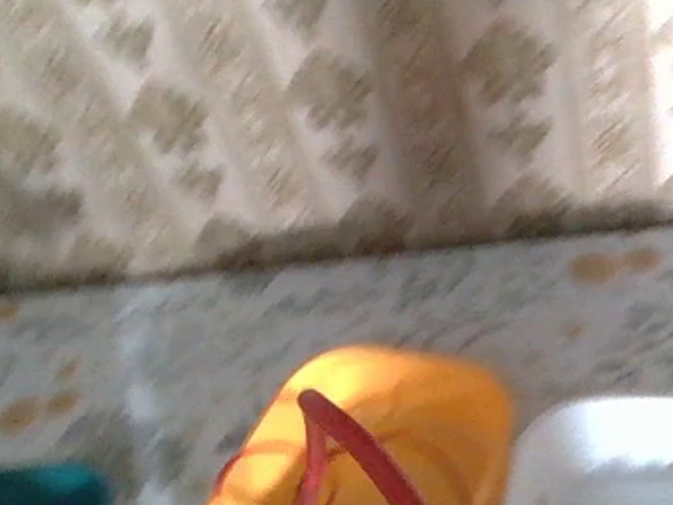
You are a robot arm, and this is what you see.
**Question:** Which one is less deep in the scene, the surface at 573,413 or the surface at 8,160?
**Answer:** surface at 573,413

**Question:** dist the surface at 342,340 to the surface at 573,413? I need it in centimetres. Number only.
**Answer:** 23.8

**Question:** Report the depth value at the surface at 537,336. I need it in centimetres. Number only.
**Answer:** 56.9

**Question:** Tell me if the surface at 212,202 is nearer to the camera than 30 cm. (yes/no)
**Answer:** No.

